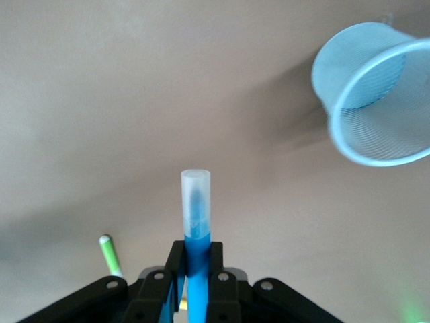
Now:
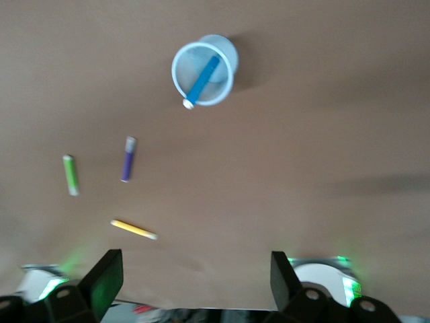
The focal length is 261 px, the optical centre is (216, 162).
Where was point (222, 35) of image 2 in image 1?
[379, 20]
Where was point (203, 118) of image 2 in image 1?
[320, 163]
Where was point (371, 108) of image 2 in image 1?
out of view
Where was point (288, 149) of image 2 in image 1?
out of view
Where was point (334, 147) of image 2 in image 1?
out of view
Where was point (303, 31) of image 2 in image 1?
out of view
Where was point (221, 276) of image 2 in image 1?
out of view
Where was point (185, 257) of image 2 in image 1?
out of view
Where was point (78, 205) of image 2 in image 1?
hidden
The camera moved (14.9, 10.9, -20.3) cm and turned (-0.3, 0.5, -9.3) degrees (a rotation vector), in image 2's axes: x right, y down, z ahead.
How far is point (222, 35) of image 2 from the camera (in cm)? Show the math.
In image 1: (379, 20)
Lens distortion: small
With the camera's turn undone = (379, 20) rotated by (0.3, -0.5, 9.3) degrees = (397, 47)
Disparity in x = 397 − 222 = 175 px
Pixels from centre = 397 − 216 = 181 px
Depth = (focal length × move right − pixels from centre × move ahead) / disparity = (261 × 14.9 − 181 × (-20.3)) / 175 = (3888.9 − (-3674.3)) / 175 = 7563.2 / 175 = 43.2 cm
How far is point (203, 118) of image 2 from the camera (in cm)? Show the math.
In image 1: (320, 163)
Lens distortion: small
With the camera's turn undone = (320, 163) rotated by (0.3, -0.5, 9.3) degrees = (316, 178)
Disparity in x = 316 − 203 = 113 px
Pixels from centre = 316 − 216 = 100 px
Depth = (focal length × move right − pixels from centre × move ahead) / disparity = (261 × 14.9 − 100 × (-20.3)) / 113 = (3888.9 − (-2030)) / 113 = 5918.9 / 113 = 52.4 cm
